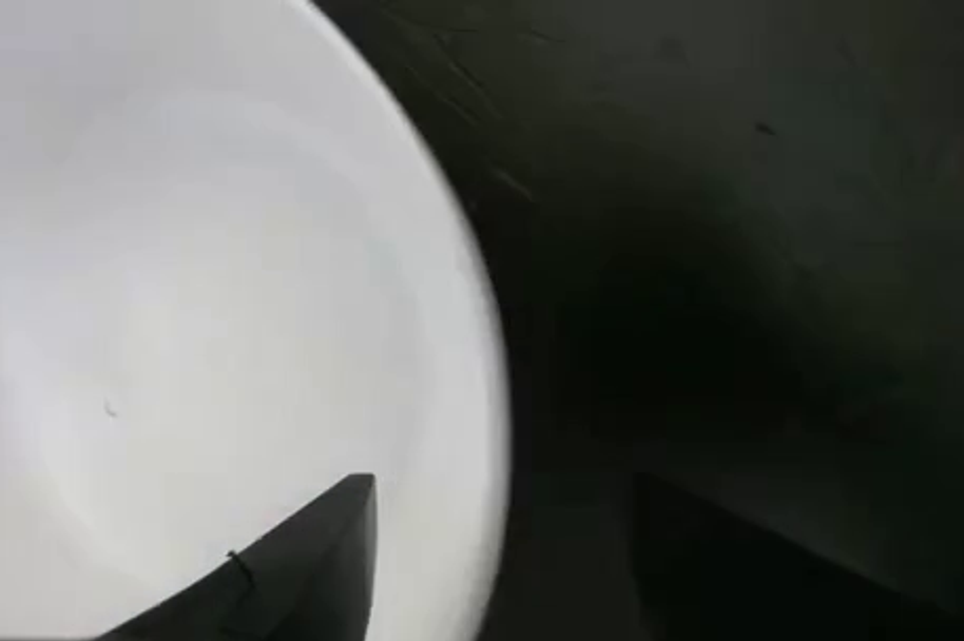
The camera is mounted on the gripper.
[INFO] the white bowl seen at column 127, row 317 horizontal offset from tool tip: Left: 0.085 meters.
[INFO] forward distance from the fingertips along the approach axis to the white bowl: 0.066 meters.
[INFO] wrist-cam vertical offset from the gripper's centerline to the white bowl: Up: 0.013 meters.
